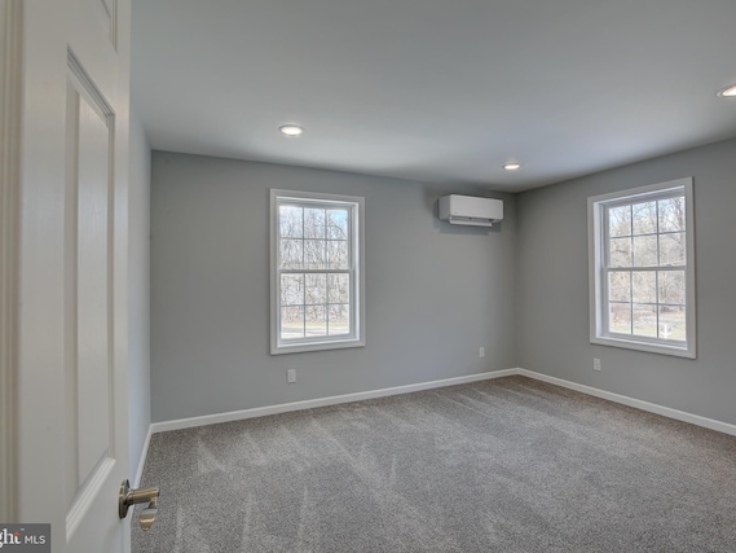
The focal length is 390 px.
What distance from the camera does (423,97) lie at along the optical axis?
250cm

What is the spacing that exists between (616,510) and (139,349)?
318 centimetres

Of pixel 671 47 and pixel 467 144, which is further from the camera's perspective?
pixel 467 144

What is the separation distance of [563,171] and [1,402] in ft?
15.6

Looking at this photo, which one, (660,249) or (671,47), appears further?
(660,249)

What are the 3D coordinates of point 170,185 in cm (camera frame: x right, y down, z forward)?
(-176, -81, 352)

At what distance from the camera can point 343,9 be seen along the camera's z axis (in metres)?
1.69

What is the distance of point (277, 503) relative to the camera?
92.7 inches

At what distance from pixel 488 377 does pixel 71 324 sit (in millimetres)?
5084

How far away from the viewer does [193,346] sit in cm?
358

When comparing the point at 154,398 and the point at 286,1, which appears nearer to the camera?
the point at 286,1

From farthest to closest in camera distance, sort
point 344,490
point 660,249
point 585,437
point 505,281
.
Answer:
1. point 505,281
2. point 660,249
3. point 585,437
4. point 344,490

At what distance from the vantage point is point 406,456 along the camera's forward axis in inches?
115

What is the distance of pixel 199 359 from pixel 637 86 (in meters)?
3.90

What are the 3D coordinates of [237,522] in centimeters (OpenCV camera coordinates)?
(-72, 136, 218)

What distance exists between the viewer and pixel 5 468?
404 mm

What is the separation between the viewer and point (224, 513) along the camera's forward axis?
226 cm

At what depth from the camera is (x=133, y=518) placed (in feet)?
7.32

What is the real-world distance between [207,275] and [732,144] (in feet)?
15.4

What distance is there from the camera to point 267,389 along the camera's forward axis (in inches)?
152

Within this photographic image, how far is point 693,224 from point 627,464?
2.22 m

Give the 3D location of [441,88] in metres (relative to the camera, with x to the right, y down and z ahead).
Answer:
(0.45, -1.14, 2.38)

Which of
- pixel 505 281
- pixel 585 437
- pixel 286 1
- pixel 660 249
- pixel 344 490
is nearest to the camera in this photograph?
pixel 286 1
